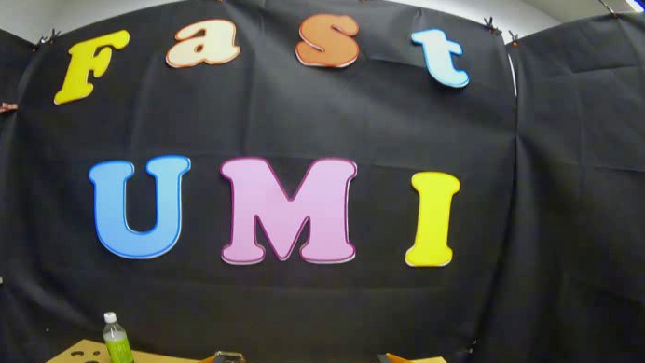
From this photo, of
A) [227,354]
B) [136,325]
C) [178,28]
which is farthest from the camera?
[178,28]

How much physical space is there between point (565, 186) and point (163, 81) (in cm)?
128.5

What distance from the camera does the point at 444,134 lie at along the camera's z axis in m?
0.877

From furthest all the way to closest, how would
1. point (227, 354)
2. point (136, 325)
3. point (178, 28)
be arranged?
point (178, 28), point (136, 325), point (227, 354)

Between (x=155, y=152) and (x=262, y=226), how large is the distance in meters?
0.395

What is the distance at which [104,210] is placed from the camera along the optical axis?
740 millimetres

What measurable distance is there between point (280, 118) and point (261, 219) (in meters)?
0.317

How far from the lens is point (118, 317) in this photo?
701 millimetres

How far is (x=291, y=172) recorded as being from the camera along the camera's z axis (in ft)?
2.645

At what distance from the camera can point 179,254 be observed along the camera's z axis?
2.461 ft

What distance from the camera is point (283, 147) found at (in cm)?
81.2

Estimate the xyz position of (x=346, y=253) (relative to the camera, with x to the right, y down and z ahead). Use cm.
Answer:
(6.5, 21.8, 79.6)

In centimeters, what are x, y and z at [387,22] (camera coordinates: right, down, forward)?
(22.1, -63.0, 89.5)

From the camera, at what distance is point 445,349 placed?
81.0 centimetres

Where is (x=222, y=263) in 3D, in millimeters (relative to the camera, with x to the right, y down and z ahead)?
(-269, 245, 759)

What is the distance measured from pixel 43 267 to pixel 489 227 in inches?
59.91

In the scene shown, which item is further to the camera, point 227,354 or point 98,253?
point 98,253

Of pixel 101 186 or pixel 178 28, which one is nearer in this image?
pixel 101 186

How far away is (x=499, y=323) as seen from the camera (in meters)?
0.821

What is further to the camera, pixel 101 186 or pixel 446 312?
pixel 446 312

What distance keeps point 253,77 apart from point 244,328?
82.0 centimetres

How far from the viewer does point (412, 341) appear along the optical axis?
2.604ft

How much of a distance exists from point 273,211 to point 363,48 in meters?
0.631
